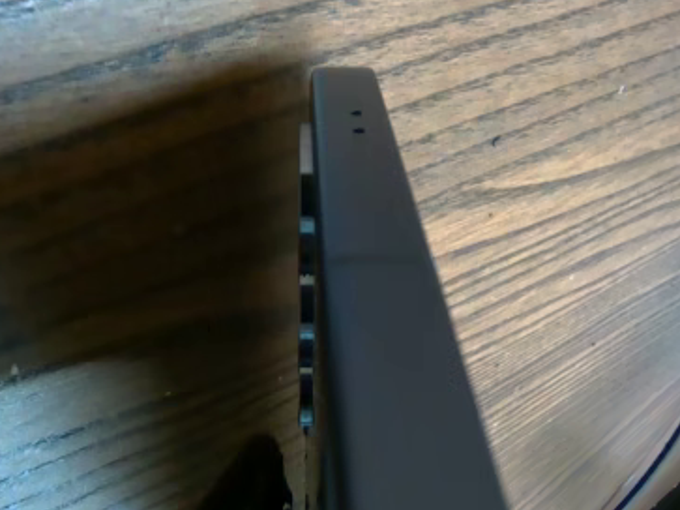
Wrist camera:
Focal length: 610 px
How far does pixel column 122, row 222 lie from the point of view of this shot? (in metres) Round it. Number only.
0.08
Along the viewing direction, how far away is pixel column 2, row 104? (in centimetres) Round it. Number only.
6
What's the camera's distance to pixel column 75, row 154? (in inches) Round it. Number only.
3
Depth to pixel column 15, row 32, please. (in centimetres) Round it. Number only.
6
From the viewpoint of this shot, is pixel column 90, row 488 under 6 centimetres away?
No.
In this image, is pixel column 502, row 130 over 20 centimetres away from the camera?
No.
